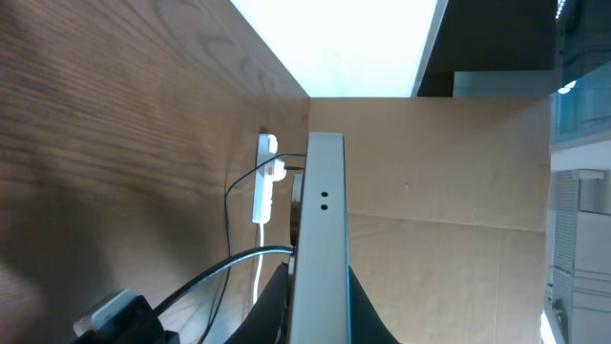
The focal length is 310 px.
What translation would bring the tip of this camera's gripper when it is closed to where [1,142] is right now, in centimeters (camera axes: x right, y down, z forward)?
(-23.3, -5.6, 13.9)

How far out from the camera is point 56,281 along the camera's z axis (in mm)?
283

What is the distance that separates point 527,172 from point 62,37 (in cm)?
110.4

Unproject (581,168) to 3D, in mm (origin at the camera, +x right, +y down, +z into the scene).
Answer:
(2360, -32, 2644)

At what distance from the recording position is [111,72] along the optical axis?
1.056 feet

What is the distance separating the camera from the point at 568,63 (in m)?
2.462

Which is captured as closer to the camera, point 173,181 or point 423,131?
point 173,181

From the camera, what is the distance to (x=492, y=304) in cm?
92.9

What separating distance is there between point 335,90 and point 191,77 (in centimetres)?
64.9

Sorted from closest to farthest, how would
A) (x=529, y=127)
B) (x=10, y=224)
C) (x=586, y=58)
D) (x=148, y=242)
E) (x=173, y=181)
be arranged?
(x=10, y=224) < (x=148, y=242) < (x=173, y=181) < (x=529, y=127) < (x=586, y=58)

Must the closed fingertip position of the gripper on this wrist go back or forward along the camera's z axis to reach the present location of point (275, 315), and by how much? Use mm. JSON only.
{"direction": "back", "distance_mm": 23}

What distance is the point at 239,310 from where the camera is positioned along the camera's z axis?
26.41 inches

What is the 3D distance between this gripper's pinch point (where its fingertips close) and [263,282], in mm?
734

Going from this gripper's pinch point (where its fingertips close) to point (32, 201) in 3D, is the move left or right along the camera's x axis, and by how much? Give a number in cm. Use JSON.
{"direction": "left", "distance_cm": 23.1}

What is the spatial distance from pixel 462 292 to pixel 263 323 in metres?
1.070

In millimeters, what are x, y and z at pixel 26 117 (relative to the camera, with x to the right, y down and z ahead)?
(-228, -45, 249)

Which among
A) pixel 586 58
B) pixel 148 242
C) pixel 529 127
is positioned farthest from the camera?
pixel 586 58

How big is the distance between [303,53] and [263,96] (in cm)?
15.9

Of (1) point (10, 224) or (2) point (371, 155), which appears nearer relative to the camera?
(1) point (10, 224)

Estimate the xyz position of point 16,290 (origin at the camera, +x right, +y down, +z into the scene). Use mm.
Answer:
(-239, 97, 253)

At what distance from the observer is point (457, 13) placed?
784mm

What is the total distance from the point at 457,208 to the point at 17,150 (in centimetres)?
102.5

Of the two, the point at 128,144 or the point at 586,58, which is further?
the point at 586,58

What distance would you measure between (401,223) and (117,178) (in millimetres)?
868

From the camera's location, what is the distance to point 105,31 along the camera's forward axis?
0.312 meters

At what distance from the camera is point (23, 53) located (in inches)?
9.61

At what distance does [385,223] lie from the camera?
103.3 cm
